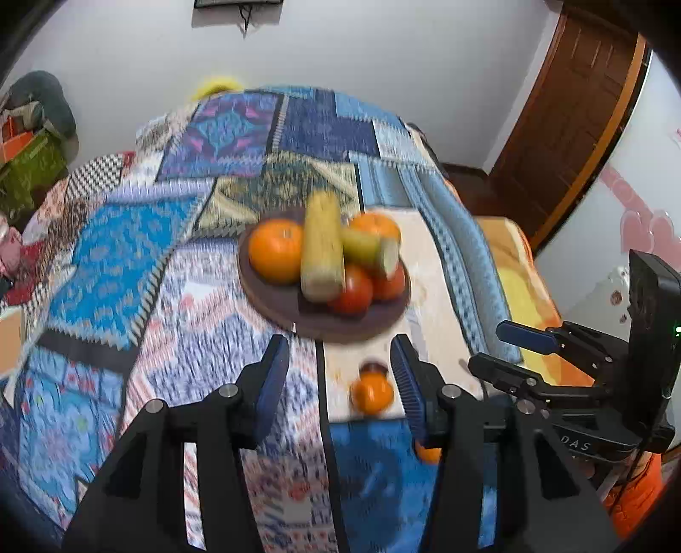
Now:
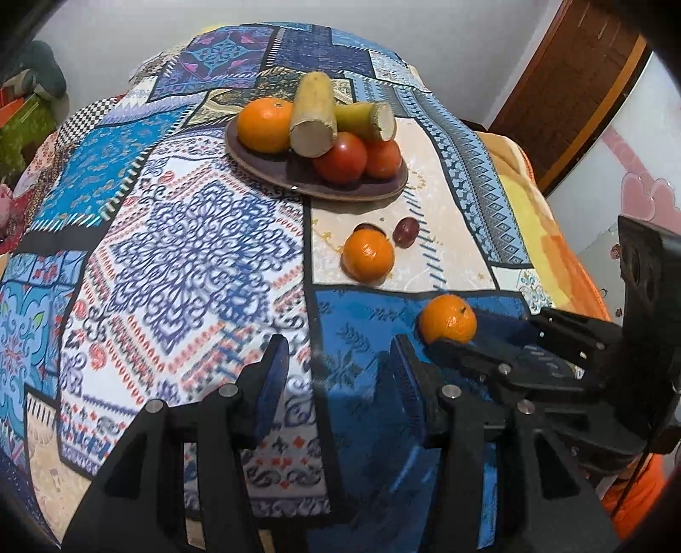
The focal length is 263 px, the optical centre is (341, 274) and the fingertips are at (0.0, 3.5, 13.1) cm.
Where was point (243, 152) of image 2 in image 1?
[257, 283]
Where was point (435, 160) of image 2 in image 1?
[436, 264]
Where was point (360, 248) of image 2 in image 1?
[366, 394]
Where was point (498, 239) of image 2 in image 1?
[492, 342]
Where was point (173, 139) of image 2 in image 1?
[186, 249]
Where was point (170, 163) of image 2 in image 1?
[187, 286]
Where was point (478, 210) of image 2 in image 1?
[475, 315]
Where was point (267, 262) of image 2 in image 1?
[290, 405]
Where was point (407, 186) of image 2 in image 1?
[410, 302]
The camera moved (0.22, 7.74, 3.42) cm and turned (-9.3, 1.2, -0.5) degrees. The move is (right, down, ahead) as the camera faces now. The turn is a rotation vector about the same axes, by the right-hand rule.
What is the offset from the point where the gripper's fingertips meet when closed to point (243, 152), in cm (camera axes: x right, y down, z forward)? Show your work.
Same point in image 1: (257, 283)
Lens distortion: too large to triangulate
Depth ≈ 20.0 cm
Right of the camera ≈ -8.6 cm
Down from the camera ≈ -10.6 cm
Offset = (right, down, depth) − fingertips = (-8.6, -10.6, 20.0) − (0.0, 3.5, 13.1) = (-8.6, -14.1, 6.9) cm
Between the fingers? no
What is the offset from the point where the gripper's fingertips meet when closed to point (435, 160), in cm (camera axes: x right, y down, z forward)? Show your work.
Same point in image 1: (436, 264)
Lens distortion: too large to triangulate
Depth ≈ 29.0 cm
Right of the camera ≈ 11.6 cm
Down from the camera ≈ -14.2 cm
Offset = (right, down, depth) − fingertips = (11.6, -14.2, 29.0) − (0.0, 3.5, 13.1) = (11.6, -17.7, 15.9) cm
Between the fingers? no
